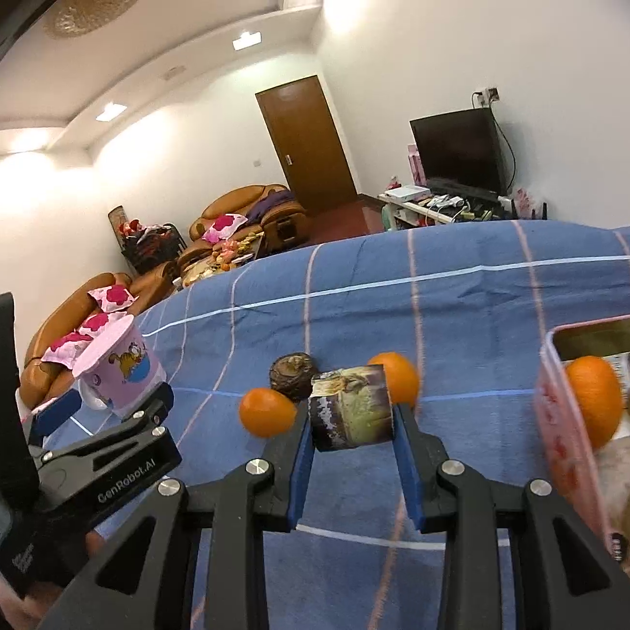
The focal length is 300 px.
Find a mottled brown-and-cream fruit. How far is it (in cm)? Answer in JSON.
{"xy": [351, 410], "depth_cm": 10.3}
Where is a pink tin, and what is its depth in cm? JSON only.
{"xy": [554, 411], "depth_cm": 11.5}
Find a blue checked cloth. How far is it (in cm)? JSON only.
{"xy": [470, 300], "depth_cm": 19.5}
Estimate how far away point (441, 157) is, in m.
1.49
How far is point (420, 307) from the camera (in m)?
0.21
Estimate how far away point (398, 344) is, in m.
0.21
